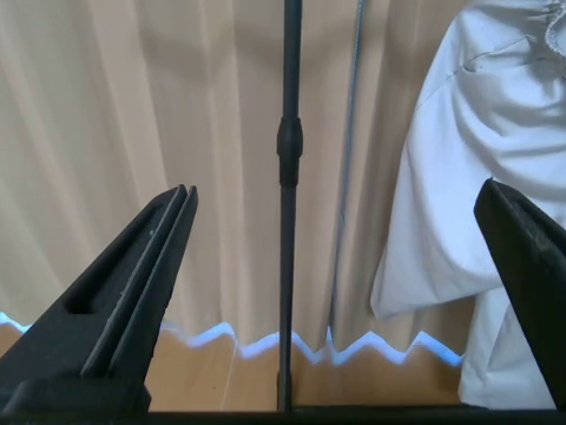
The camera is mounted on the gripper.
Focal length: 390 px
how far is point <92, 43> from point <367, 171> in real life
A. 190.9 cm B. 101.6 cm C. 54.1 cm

C

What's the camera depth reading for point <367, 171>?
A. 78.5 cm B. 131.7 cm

A

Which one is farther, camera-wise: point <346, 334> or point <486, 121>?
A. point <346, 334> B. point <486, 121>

A

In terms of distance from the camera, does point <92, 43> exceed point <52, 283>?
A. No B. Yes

A

